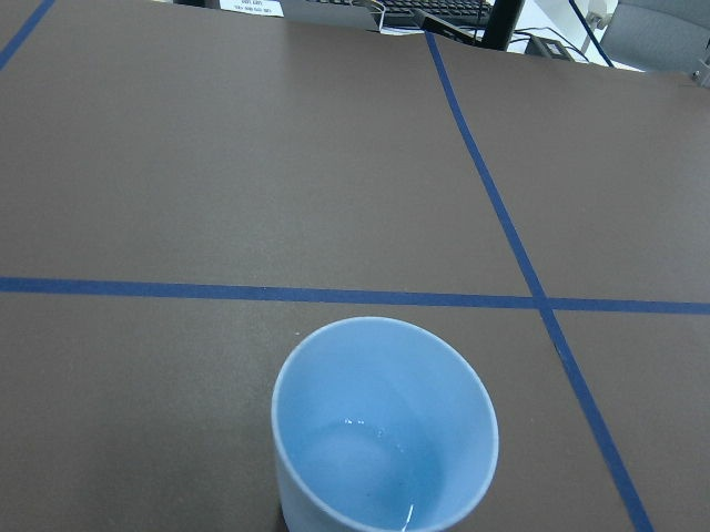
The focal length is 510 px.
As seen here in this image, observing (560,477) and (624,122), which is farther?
(624,122)

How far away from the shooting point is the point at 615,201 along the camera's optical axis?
1.359ft

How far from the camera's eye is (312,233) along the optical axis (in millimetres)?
326

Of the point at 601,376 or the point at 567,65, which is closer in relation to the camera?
the point at 601,376

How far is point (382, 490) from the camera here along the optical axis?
21.5 centimetres

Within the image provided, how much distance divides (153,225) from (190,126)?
0.363 feet

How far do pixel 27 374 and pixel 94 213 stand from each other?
0.110 metres

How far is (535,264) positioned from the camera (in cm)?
34.3

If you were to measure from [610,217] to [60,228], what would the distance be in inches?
15.02

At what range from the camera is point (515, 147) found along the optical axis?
1.460ft

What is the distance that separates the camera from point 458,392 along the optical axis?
19.0cm

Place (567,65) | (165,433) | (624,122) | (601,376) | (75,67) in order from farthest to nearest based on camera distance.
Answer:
(567,65) > (624,122) > (75,67) > (601,376) > (165,433)

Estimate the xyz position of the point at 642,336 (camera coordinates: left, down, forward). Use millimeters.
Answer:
(-177, 44, 314)

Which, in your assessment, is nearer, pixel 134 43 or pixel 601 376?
pixel 601 376

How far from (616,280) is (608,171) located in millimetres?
143

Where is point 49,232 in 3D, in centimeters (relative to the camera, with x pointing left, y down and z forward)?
(17.3, -1.8, 28.9)

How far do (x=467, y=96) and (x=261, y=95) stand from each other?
7.87 inches

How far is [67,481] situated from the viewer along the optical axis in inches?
7.99

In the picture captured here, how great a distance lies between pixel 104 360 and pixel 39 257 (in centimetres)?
8.0

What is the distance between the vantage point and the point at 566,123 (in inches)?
19.44

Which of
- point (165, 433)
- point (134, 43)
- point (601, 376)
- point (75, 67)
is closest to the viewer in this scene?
point (165, 433)

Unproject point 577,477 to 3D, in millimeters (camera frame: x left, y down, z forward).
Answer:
(-105, 101, 242)

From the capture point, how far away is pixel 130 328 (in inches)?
10.07
